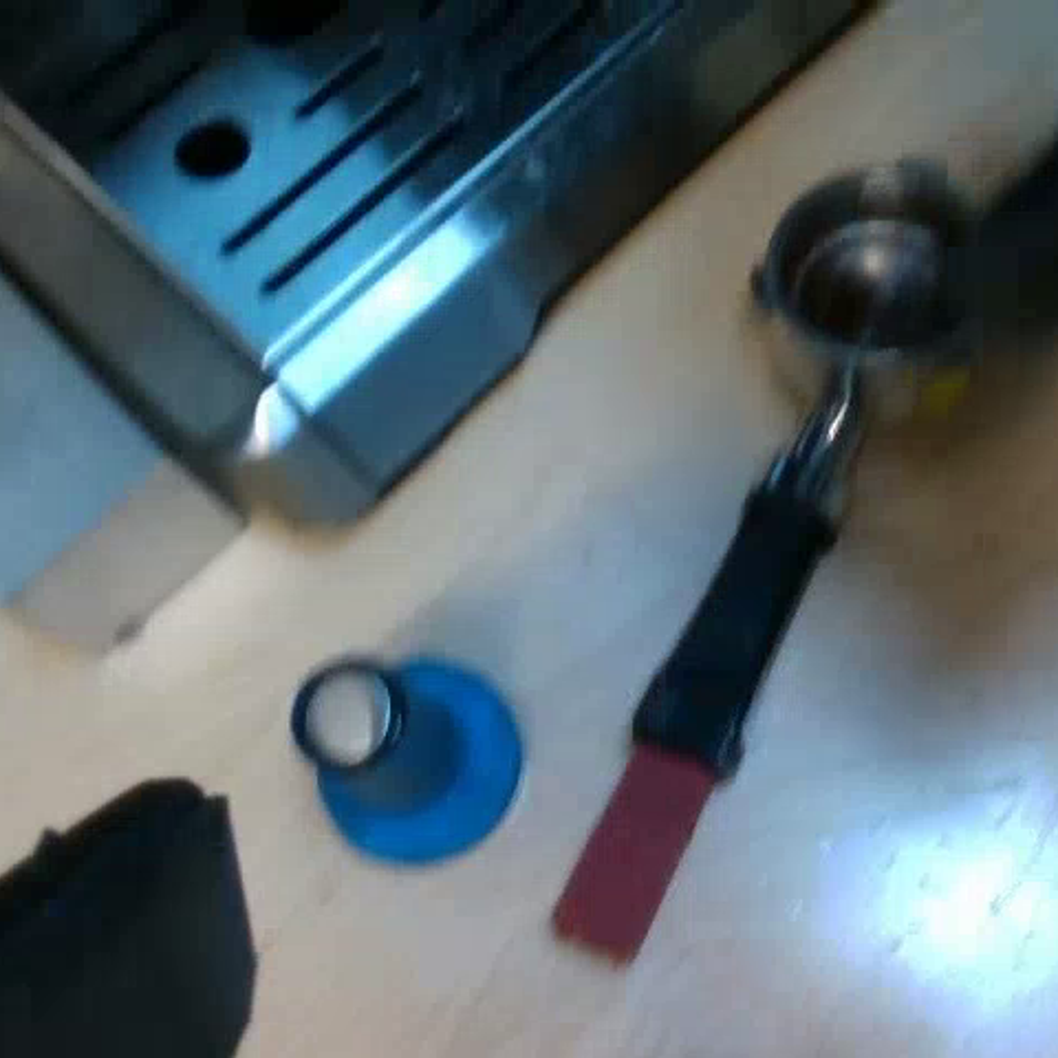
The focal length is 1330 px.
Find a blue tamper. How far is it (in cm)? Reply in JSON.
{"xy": [404, 761], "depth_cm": 29.0}
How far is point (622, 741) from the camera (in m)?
0.343
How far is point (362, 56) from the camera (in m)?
0.341
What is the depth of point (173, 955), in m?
0.105
